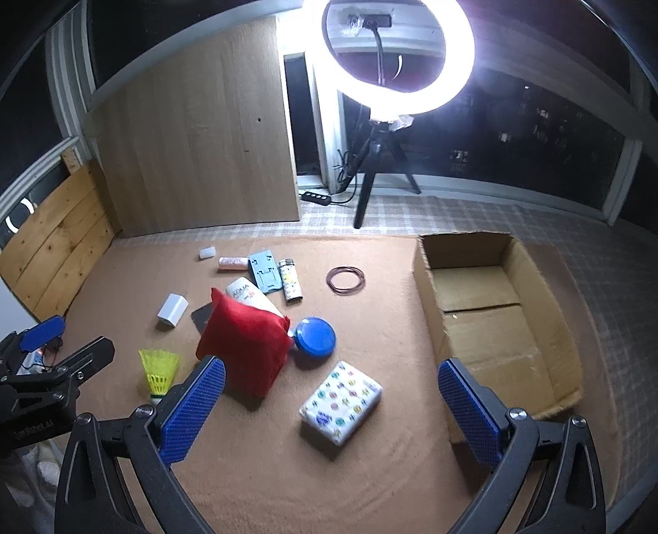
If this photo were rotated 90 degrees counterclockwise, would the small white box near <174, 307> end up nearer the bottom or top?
bottom
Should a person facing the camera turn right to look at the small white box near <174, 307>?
yes
